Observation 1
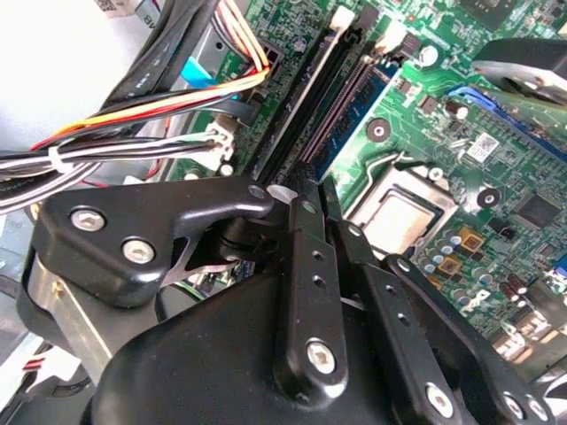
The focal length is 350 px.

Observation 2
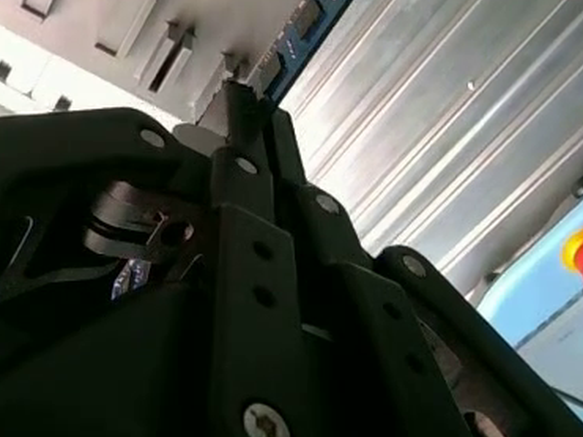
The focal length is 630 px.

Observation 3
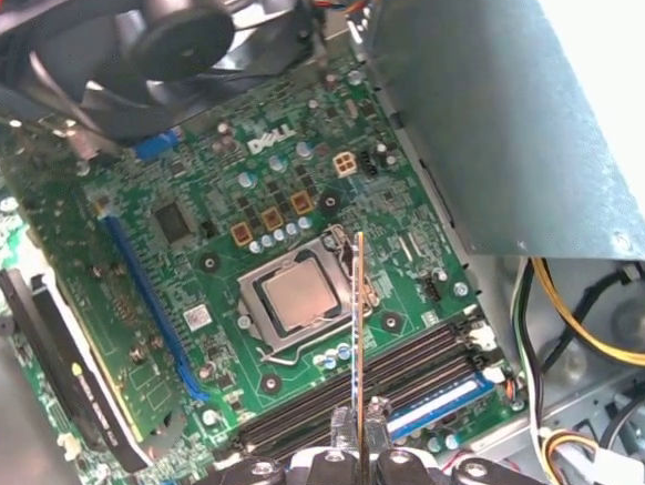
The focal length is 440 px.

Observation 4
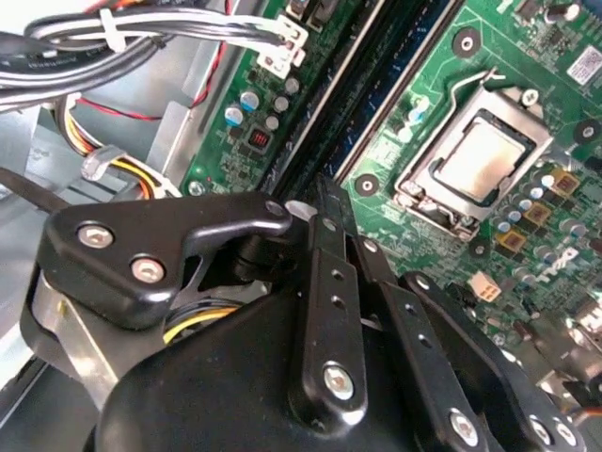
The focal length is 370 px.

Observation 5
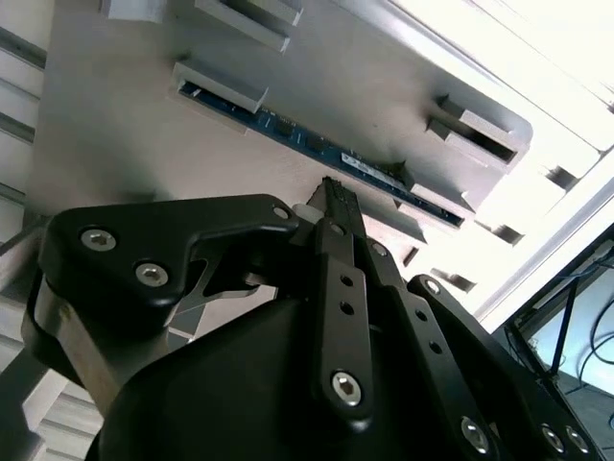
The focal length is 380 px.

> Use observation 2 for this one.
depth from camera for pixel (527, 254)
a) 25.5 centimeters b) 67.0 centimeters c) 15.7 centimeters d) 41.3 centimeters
d) 41.3 centimeters
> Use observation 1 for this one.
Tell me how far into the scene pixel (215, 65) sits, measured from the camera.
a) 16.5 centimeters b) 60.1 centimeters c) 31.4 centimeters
a) 16.5 centimeters
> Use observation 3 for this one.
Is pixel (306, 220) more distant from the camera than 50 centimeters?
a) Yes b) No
b) No
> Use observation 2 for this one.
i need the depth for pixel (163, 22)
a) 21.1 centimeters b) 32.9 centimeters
b) 32.9 centimeters
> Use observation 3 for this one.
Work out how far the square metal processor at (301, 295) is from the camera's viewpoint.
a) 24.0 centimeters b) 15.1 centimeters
a) 24.0 centimeters
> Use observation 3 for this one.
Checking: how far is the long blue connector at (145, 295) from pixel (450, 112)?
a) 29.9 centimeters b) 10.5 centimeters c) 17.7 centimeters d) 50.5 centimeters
c) 17.7 centimeters
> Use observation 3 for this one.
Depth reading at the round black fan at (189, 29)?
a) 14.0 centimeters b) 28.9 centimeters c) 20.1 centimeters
a) 14.0 centimeters
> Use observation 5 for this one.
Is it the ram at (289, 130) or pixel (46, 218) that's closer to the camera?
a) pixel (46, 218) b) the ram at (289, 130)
b) the ram at (289, 130)
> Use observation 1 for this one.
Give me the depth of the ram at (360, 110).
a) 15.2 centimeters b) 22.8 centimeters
a) 15.2 centimeters
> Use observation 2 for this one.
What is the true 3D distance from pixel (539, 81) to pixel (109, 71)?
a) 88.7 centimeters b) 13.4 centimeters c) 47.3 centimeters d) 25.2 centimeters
d) 25.2 centimeters
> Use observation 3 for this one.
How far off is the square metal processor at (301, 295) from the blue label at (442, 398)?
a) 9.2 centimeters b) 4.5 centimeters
a) 9.2 centimeters
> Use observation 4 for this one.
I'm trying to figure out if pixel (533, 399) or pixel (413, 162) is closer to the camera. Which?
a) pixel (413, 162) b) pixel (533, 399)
b) pixel (533, 399)
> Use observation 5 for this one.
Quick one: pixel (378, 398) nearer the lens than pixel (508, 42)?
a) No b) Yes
b) Yes
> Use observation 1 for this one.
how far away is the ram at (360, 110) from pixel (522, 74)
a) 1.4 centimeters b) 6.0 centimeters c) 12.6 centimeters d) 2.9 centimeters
b) 6.0 centimeters
